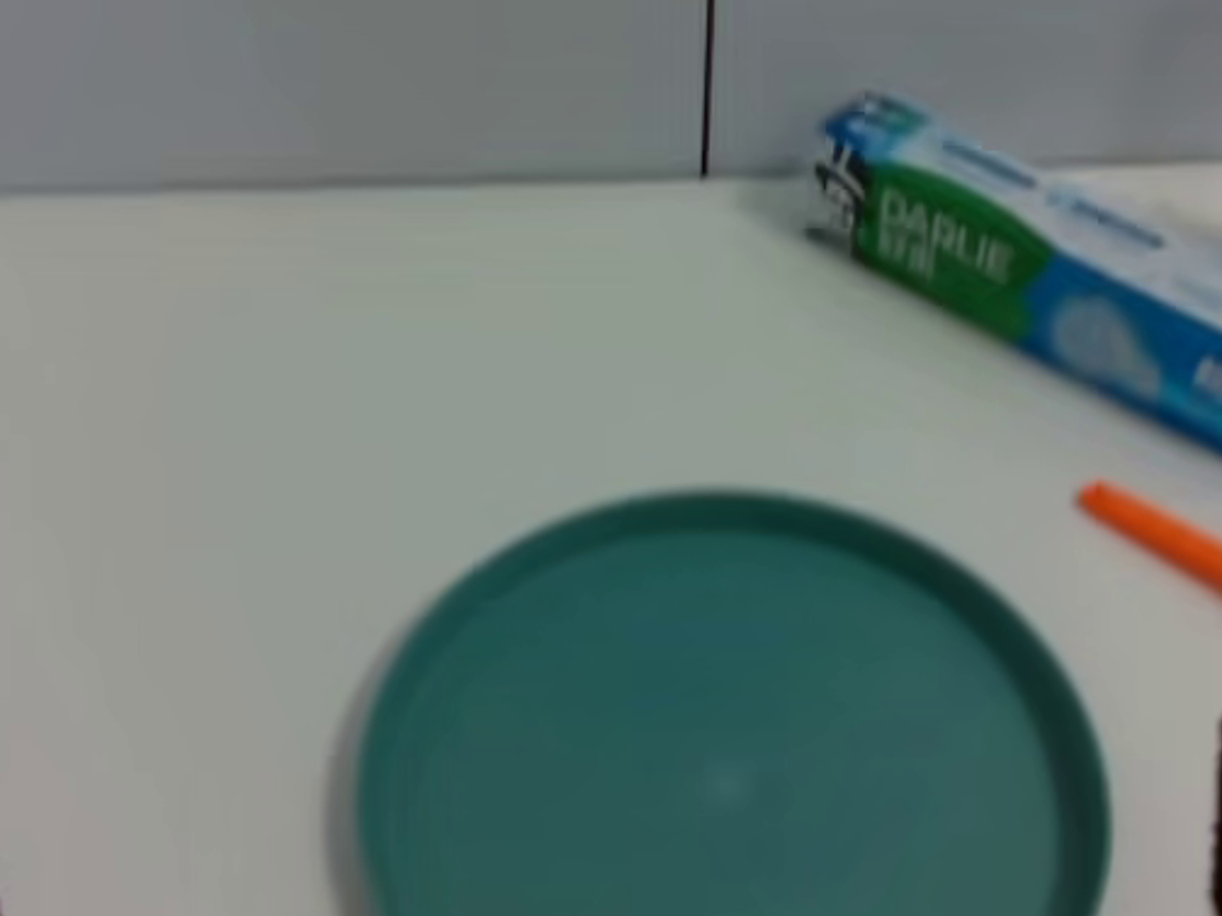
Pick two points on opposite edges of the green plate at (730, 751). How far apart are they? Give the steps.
Physical size ≈ 22.8 cm
Opposite edges: (360, 749), (1099, 749)
Size in the image = 1099 − 360 = 739 px
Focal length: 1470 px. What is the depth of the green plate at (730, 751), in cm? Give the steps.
Distance = focal length × physical size / size in the image = 1470 × 22.8 / 739 = 45.4 cm
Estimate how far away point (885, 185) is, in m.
0.65
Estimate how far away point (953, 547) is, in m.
0.55
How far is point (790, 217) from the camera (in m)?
0.71
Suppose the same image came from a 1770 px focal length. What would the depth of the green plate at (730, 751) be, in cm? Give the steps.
Distance = focal length × physical size / size in the image = 1770 × 22.8 / 739 = 54.6 cm
